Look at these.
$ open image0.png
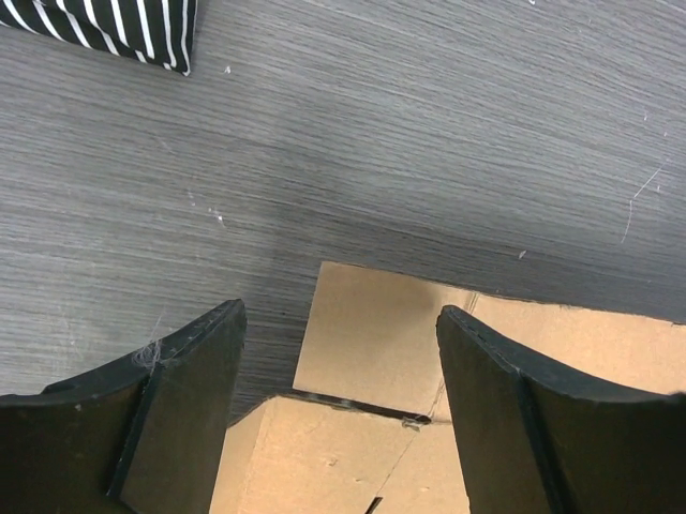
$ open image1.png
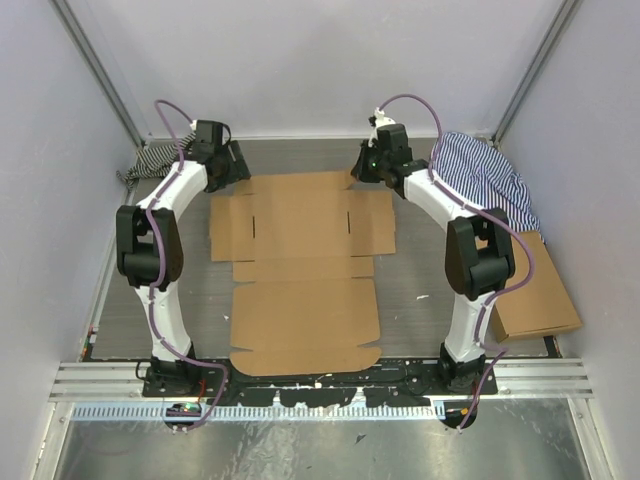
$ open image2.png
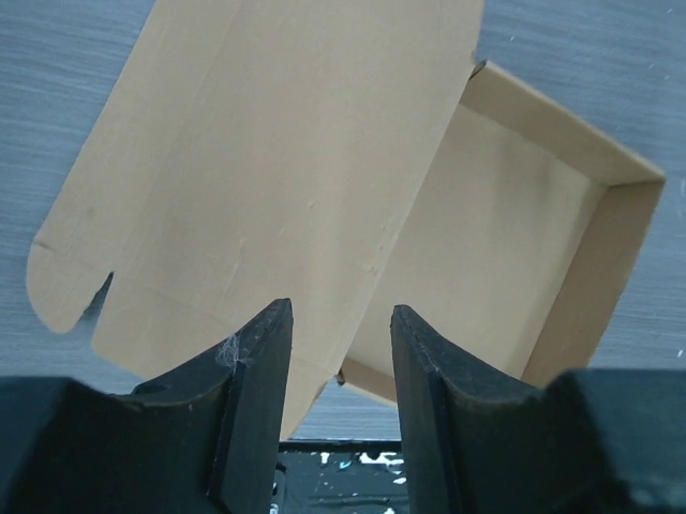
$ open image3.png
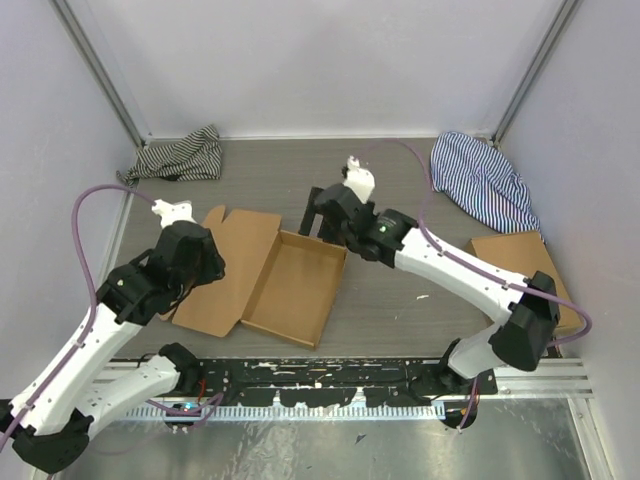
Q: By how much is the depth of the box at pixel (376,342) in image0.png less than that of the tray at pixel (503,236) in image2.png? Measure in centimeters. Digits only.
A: 22.9
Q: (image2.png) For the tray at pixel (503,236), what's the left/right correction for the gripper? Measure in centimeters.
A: right 14.9
